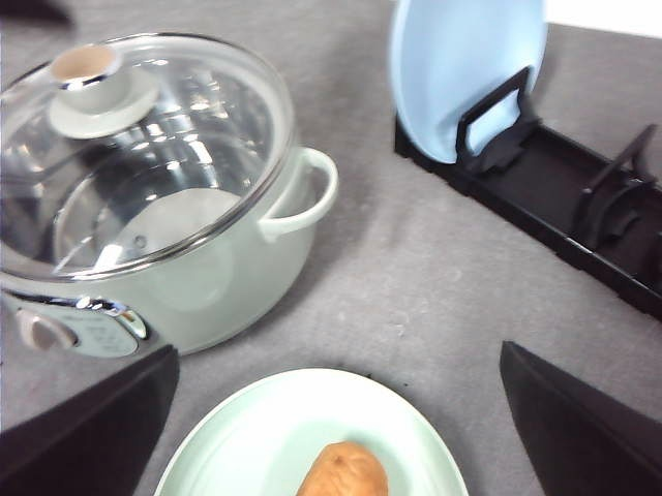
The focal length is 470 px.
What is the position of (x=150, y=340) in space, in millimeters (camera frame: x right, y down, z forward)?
(-128, 63, 318)

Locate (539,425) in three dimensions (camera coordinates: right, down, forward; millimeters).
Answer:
(44, 39, 104)

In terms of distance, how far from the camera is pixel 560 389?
0.319 feet

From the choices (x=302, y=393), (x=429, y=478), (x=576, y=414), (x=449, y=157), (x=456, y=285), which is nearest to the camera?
(x=576, y=414)

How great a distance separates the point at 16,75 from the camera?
62.3cm

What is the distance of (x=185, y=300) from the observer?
0.987ft

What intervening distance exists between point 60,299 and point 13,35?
2.022ft

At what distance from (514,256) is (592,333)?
0.282ft

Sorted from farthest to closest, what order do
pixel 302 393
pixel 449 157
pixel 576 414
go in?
pixel 449 157
pixel 302 393
pixel 576 414

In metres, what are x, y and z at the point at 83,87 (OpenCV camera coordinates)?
(-0.151, -0.094, 0.277)

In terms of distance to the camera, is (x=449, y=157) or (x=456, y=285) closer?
(x=456, y=285)

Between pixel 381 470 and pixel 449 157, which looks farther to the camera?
pixel 449 157

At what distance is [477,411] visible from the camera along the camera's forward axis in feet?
1.118

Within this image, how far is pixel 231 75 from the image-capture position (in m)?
0.387

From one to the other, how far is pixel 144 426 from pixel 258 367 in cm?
27.6

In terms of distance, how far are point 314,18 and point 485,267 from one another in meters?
0.452

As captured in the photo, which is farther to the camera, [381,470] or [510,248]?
[510,248]

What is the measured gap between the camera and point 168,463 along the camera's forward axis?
1.101ft

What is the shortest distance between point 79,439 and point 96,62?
0.265 metres

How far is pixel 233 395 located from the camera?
1.091ft

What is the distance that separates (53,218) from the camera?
40.0 cm

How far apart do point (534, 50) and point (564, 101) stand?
8.8 centimetres

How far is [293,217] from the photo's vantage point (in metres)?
0.298
